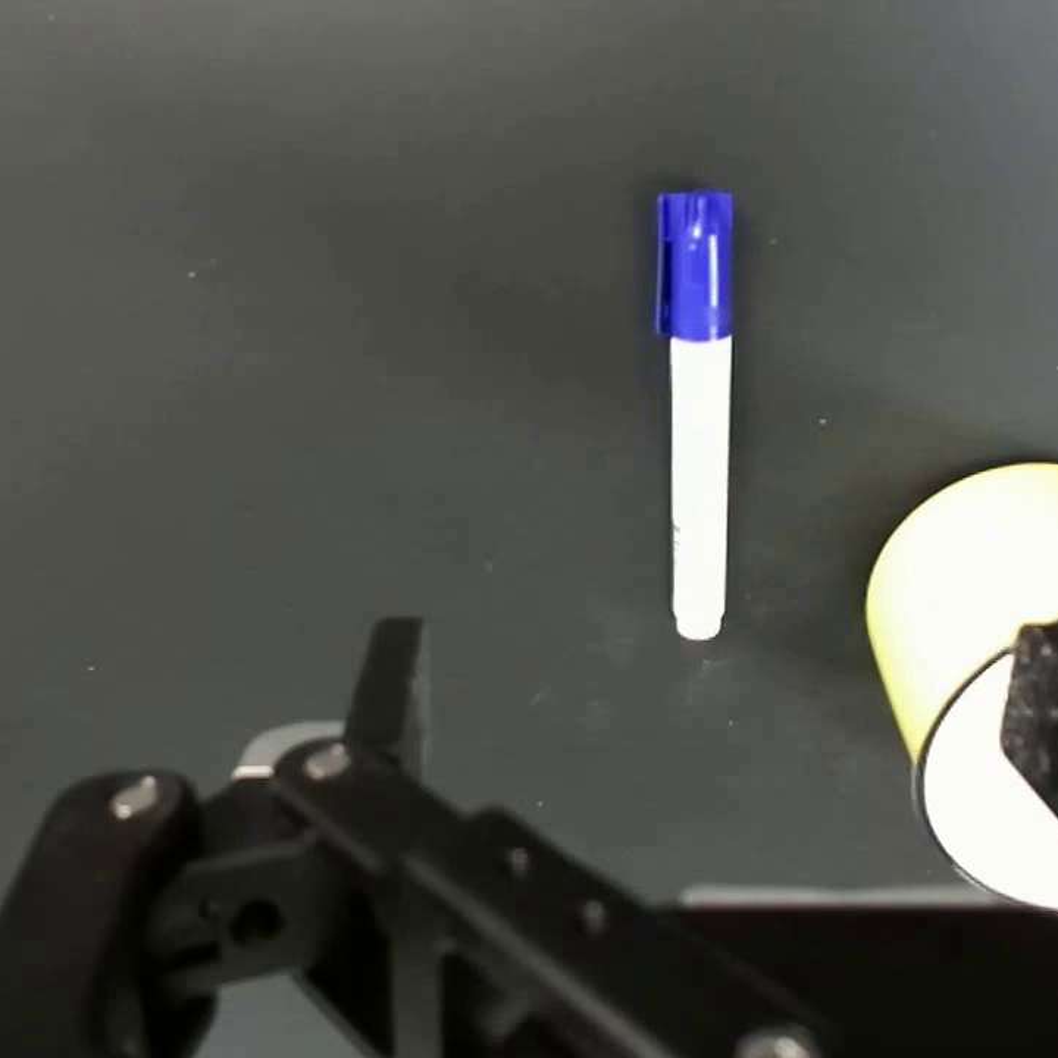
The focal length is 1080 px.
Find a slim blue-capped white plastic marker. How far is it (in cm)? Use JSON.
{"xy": [695, 215], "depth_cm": 27.2}
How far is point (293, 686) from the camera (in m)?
0.364
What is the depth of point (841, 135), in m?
0.272
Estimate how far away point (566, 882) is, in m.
0.089
